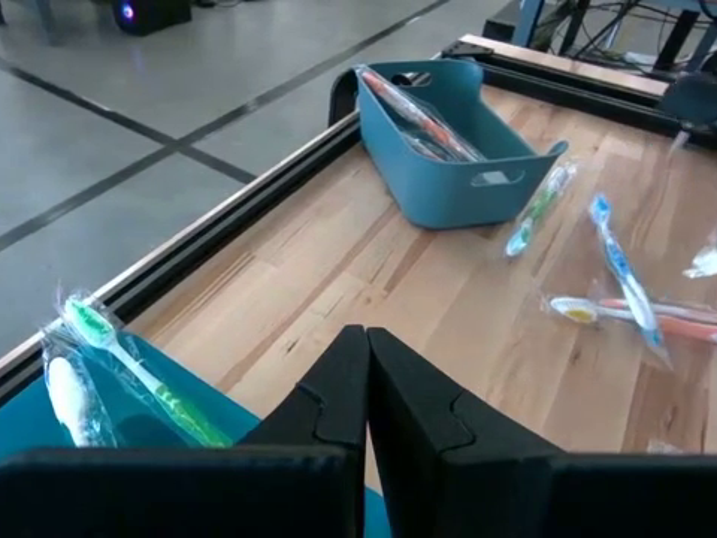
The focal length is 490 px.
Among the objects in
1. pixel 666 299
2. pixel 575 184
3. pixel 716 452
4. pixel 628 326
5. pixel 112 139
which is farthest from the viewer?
pixel 112 139

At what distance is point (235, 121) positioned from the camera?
2.359 m

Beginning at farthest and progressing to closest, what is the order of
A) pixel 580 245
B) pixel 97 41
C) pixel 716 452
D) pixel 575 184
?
pixel 97 41 > pixel 575 184 > pixel 580 245 > pixel 716 452

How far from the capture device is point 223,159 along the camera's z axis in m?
2.090

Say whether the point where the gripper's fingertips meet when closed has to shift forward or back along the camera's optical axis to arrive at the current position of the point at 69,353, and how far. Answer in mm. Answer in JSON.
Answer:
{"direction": "forward", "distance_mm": 115}

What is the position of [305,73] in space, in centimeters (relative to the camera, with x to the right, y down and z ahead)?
(-32.0, -115.5, 285.1)

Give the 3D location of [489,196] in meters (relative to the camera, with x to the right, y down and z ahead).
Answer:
(0.110, -0.062, 0.421)

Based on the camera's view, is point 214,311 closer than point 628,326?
Yes

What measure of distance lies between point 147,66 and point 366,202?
2.830m

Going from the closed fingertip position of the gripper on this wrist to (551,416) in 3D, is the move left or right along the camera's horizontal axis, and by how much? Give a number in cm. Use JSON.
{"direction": "right", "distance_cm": 12.2}

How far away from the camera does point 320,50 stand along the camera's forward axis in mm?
3143

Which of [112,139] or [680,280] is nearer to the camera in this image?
[680,280]

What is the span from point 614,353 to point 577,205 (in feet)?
0.615

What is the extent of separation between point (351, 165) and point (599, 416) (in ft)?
1.069

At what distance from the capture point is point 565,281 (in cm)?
41.3

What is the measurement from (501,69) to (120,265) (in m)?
1.325

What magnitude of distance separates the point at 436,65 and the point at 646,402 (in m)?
0.385

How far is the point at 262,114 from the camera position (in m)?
2.440

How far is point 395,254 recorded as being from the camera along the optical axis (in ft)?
1.372

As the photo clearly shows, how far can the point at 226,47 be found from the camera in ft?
10.047

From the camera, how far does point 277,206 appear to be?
0.450 meters

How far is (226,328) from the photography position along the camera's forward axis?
34.3cm

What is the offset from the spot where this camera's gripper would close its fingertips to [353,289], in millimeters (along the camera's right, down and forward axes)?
(-7, -4, 274)

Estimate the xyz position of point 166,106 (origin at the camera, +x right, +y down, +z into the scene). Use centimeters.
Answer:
(-98.9, -83.4, 241.3)

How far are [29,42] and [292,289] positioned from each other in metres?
3.491

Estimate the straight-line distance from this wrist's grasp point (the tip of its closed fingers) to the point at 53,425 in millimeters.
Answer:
189

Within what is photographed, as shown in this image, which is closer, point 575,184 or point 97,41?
point 575,184
